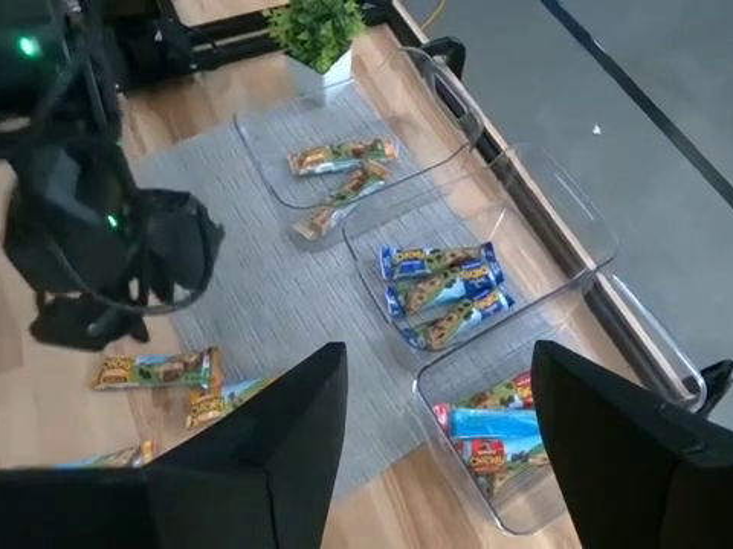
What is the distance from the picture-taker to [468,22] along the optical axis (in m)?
2.265

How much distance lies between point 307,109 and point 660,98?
6.387 ft

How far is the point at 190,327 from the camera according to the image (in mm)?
556

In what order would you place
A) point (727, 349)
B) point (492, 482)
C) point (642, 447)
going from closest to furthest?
1. point (642, 447)
2. point (492, 482)
3. point (727, 349)

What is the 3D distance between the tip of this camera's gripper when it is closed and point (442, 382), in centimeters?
43.2

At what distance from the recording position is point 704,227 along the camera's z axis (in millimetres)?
1724

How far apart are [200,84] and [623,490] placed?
2.606ft

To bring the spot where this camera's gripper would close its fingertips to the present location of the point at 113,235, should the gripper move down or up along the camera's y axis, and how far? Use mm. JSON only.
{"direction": "up", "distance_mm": 44}

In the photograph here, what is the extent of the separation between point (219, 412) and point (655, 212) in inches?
70.05

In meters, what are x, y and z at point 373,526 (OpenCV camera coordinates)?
(0.007, 0.236, 0.461)

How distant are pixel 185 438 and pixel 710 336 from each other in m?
1.643

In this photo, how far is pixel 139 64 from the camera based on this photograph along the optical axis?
0.707m

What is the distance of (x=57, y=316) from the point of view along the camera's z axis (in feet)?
1.247

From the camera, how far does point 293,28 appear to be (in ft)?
2.133

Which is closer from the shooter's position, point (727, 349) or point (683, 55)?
point (727, 349)

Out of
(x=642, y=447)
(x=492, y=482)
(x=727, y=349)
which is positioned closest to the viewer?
(x=642, y=447)

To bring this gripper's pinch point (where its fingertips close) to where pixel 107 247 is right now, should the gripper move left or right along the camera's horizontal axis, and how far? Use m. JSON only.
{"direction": "left", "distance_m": 0.184}

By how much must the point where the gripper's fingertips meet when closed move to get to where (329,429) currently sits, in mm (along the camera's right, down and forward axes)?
(-23, 8, -21)

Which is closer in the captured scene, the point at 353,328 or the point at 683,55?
the point at 353,328

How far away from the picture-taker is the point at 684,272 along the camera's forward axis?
1638 millimetres

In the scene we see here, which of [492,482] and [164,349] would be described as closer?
[492,482]

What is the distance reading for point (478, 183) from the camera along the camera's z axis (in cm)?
65.8

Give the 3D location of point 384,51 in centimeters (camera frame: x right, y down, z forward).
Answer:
(2.8, -35.4, 78.4)

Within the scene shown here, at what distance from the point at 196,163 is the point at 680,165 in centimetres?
190.2

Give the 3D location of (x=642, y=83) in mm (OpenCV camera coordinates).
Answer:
(1199, -834, 2084)

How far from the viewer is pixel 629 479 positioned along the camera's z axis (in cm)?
6.6

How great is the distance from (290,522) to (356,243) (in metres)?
0.546
